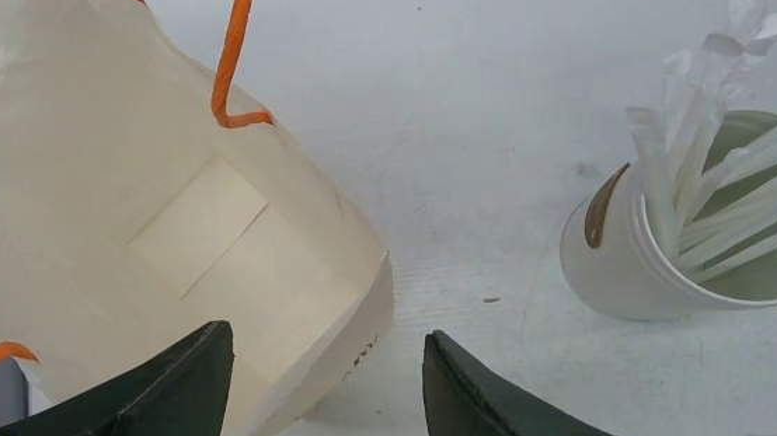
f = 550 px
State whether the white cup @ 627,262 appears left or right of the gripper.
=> My answer: right.
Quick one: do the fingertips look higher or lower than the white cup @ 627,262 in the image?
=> In the image, the fingertips appear lower than the white cup @ 627,262.
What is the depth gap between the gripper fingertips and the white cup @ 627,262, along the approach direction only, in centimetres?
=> Close to 12.7 centimetres.
